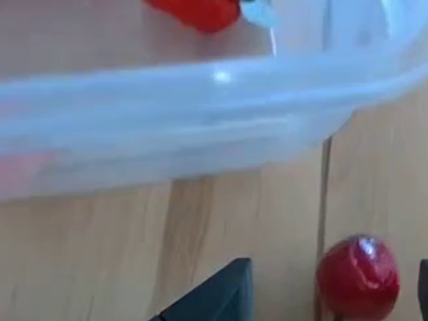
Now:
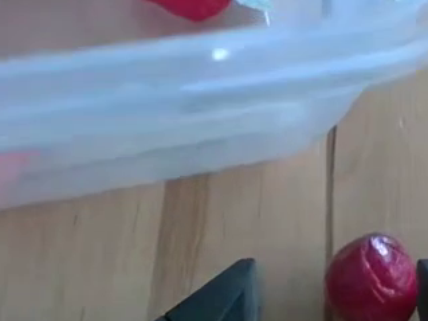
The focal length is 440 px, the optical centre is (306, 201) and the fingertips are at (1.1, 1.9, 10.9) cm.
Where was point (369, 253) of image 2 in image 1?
[356, 251]
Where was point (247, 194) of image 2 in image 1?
[247, 194]
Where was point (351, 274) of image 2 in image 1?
[339, 270]
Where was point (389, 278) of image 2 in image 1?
[374, 274]
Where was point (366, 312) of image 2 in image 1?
[352, 304]
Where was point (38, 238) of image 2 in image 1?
[53, 229]
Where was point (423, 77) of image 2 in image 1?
[411, 93]
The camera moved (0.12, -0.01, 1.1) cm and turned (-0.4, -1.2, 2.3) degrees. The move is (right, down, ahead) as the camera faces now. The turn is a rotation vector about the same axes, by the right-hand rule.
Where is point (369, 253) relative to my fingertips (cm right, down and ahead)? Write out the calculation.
In image 1: (356, 251)
Lens distortion: small
Without the rotation = (356, 251) rotated by (0.4, 1.2, -2.3) degrees = (367, 246)
Shift in y = 246 - 253 = -7 px, too small to triangulate
Estimated depth: about 9.9 cm
Right of the camera = (x - centre x) * depth / focal length = (369 - 306) * 9.9 / 440 = 1.4 cm
Down from the camera = (y - centre y) * depth / focal length = (253 - 201) * 9.9 / 440 = 1.2 cm
From the fingertips = (right, down, depth) - fingertips = (1.4, 1.2, 9.9) - (1.1, 1.9, 10.9) = (0.3, -0.7, -1.0) cm
Between the fingers? maybe
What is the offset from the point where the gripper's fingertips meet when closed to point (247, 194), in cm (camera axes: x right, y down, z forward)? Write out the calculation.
In image 1: (247, 194)
Lens distortion: small
Without the rotation = (247, 194) rotated by (0.4, 1.2, -2.3) degrees = (256, 193)
Shift in x = 256 - 247 = 9 px, too small to triangulate
Estimated depth: about 11.8 cm
Right of the camera = (x - centre x) * depth / focal length = (247 - 306) * 11.8 / 440 = -1.6 cm
Down from the camera = (y - centre y) * depth / focal length = (194 - 201) * 11.8 / 440 = -0.2 cm
From the fingertips = (right, down, depth) - fingertips = (-1.6, -0.2, 11.8) - (1.1, 1.9, 10.9) = (-2.7, -2.1, 0.9) cm
Between the fingers? no
